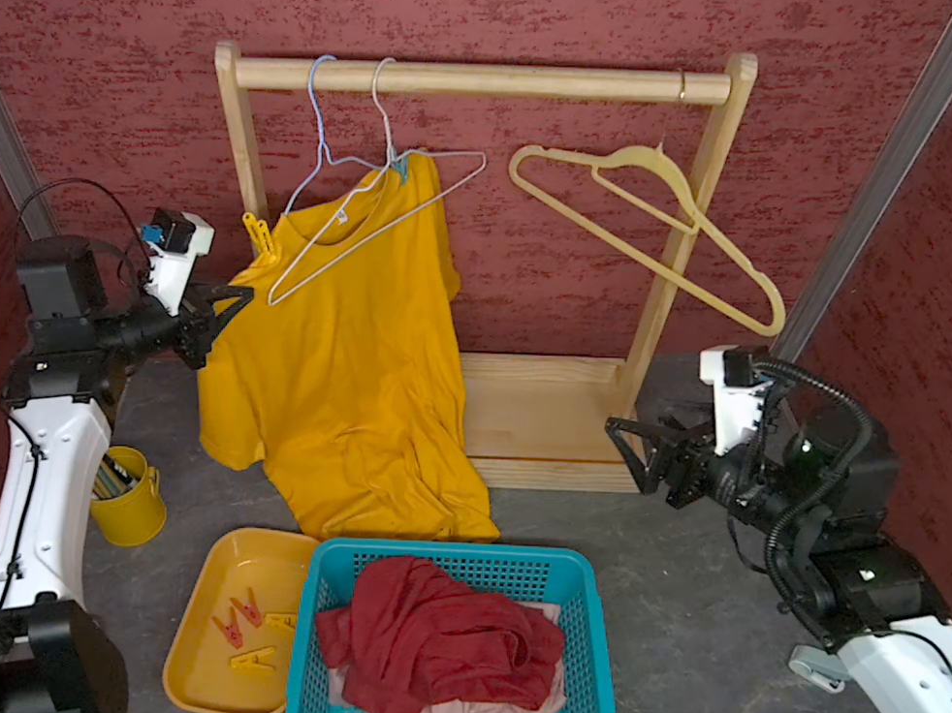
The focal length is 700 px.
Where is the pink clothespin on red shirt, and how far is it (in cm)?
(252, 611), 92.4 cm
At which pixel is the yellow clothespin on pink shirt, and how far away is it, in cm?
(251, 658), 88.5 cm
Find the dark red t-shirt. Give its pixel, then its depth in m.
(411, 643), 0.765 m
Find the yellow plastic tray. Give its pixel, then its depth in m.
(230, 659), 0.881 m
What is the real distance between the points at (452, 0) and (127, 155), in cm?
48.0
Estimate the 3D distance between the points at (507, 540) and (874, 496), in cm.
56.0
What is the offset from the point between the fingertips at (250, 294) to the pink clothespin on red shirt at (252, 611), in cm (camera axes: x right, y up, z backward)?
-3.6, -38.6, -16.7
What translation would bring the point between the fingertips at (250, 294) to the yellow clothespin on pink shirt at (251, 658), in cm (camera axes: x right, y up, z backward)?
-2.8, -43.5, -12.8
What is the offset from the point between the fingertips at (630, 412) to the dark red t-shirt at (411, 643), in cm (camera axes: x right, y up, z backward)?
-21.8, -25.1, -6.8
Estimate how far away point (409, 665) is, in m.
0.756
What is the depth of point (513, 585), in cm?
91.9
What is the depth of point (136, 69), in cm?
87.5
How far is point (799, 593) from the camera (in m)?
0.528
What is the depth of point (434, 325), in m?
1.021
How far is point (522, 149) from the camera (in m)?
0.919
